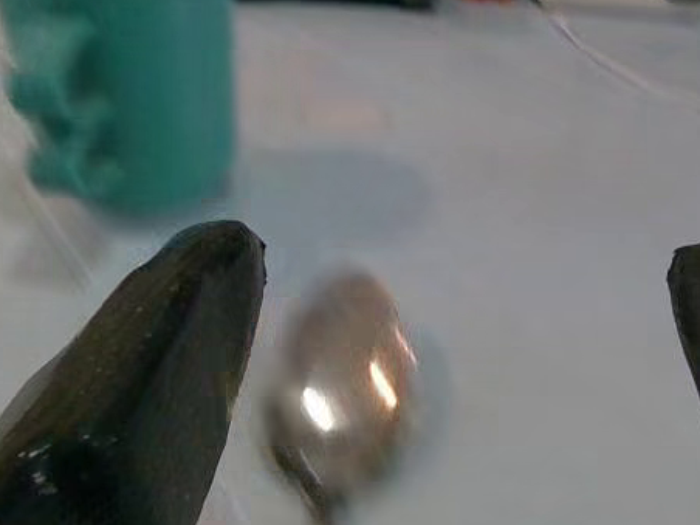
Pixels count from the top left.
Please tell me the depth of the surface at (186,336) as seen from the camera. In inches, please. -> approx. 3 in
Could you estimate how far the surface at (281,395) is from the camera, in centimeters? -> approx. 17 cm
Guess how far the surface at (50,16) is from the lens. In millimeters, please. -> approx. 190 mm
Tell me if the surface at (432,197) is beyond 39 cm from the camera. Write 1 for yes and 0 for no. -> 0
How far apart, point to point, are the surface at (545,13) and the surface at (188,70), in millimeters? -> approx. 419 mm
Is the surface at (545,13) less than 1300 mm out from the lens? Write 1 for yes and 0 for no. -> 1
